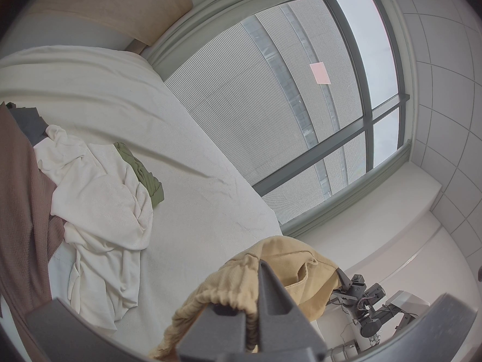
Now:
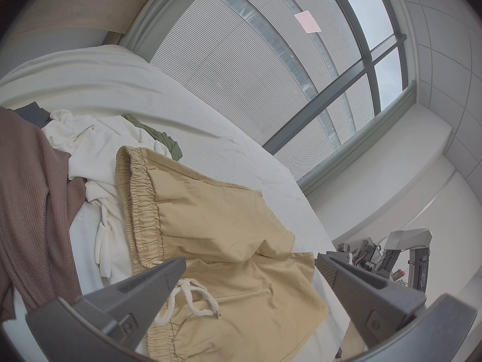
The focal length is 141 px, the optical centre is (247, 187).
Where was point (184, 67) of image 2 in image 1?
[196, 94]
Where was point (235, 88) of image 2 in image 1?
[238, 125]
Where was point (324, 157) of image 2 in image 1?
[313, 204]
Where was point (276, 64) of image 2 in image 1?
[282, 109]
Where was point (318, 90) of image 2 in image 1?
[318, 138]
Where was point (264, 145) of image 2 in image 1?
[256, 185]
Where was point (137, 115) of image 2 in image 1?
[130, 145]
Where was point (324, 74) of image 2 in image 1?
[327, 124]
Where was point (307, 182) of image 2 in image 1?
[291, 227]
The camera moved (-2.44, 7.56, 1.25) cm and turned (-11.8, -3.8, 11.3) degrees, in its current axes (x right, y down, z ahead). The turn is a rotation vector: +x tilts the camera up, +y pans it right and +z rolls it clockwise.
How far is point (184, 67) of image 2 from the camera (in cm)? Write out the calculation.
In image 1: (196, 94)
Lens distortion: too large to triangulate
Depth ≈ 78.8 cm
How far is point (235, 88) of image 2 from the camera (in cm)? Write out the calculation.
In image 1: (238, 125)
Lens distortion: too large to triangulate
Depth ≈ 102.9 cm
